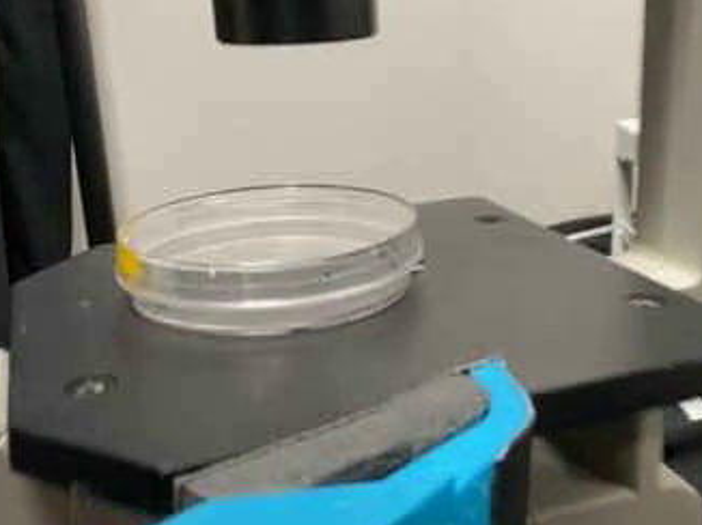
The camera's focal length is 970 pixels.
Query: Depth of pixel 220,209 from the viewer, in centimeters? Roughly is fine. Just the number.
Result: 30
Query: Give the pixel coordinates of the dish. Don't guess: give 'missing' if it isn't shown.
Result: 268,295
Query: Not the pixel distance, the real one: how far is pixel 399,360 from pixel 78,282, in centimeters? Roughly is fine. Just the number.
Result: 13
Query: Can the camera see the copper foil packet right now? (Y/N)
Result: N.
